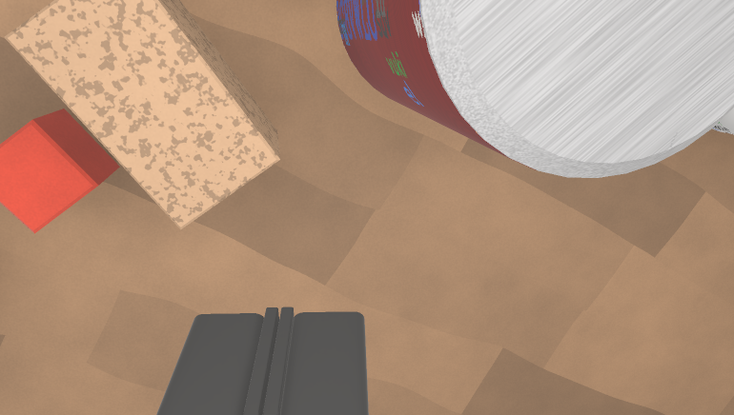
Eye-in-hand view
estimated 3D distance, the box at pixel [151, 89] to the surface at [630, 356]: 0.259 metres
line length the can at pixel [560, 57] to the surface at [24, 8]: 0.168 metres
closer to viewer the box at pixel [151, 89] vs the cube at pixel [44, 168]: the box
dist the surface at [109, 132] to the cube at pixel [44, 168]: 0.039 metres
